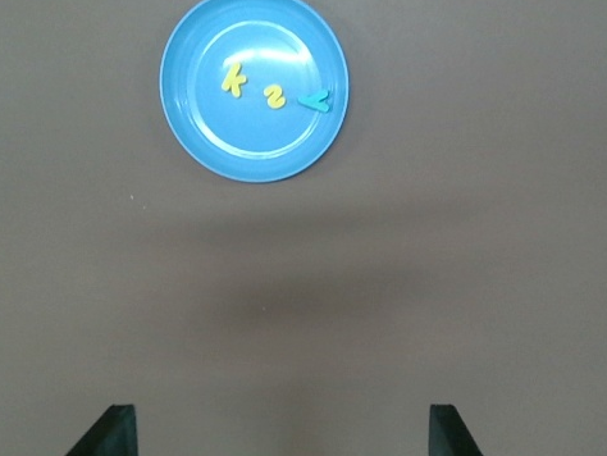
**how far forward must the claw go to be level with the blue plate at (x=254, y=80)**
Approximately 38.9 centimetres.

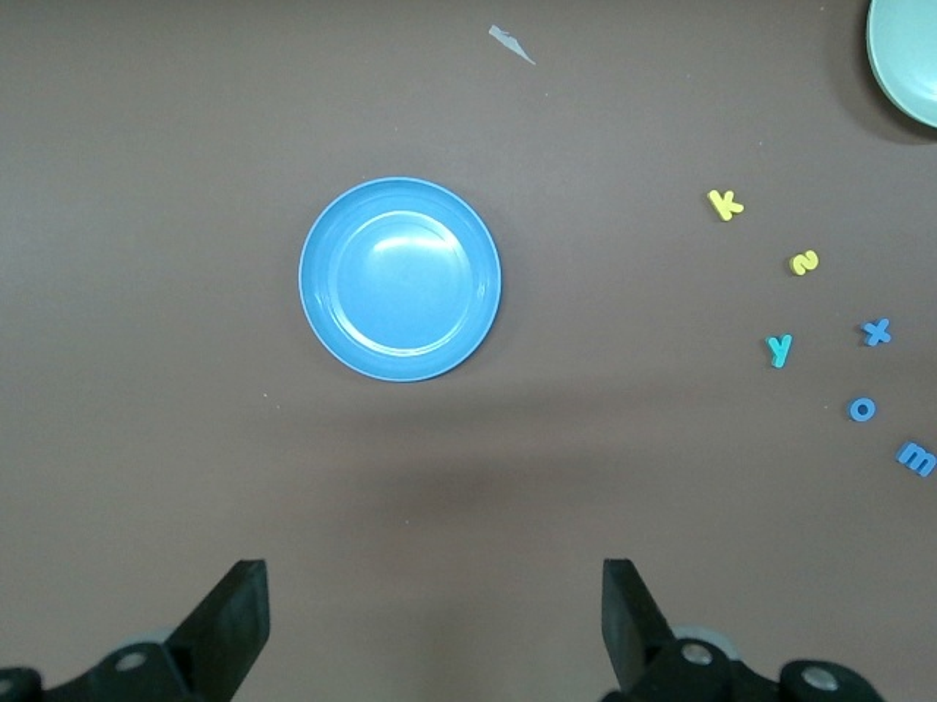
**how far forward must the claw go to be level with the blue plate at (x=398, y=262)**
Approximately 41.7 centimetres.

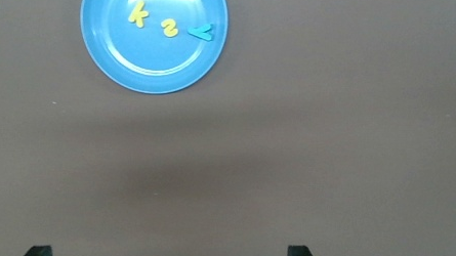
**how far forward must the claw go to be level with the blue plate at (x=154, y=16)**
Approximately 40.3 centimetres.

